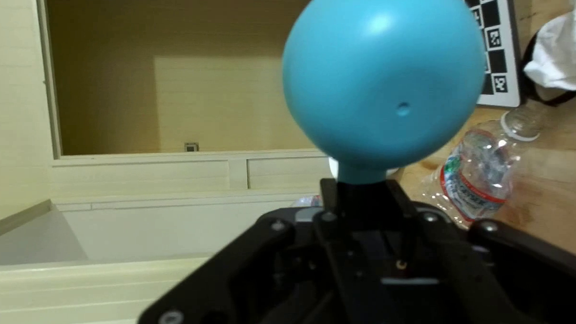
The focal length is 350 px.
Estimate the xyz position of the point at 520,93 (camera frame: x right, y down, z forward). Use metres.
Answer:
(0.196, -0.058, 0.293)

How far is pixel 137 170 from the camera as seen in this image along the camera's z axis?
1.916m

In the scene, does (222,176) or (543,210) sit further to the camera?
(222,176)

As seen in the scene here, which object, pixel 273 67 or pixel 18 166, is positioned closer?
pixel 18 166

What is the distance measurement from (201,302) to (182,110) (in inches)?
120.36

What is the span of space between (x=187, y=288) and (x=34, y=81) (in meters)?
2.162

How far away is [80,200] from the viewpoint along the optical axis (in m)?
1.892

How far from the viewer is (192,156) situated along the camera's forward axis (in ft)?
6.317

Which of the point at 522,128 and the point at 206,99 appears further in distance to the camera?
the point at 206,99

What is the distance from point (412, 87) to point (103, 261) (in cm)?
106.2

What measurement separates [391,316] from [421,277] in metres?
0.043

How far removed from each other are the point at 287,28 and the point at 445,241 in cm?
303.3

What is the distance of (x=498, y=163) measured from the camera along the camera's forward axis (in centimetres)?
29.3

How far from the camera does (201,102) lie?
117.37 inches

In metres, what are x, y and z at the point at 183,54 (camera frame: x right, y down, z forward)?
(-0.853, -0.878, 2.886)

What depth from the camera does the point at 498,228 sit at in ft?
0.381

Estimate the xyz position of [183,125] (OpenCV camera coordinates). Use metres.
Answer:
(-0.894, -0.309, 3.002)

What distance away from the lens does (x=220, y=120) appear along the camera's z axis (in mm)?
3026

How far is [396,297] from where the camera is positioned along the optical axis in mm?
89

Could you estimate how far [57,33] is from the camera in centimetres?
275.4

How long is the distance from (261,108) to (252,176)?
120.7 centimetres

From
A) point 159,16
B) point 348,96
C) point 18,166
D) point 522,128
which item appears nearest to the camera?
point 348,96

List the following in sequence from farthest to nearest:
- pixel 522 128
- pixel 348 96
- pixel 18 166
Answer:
pixel 18 166, pixel 522 128, pixel 348 96
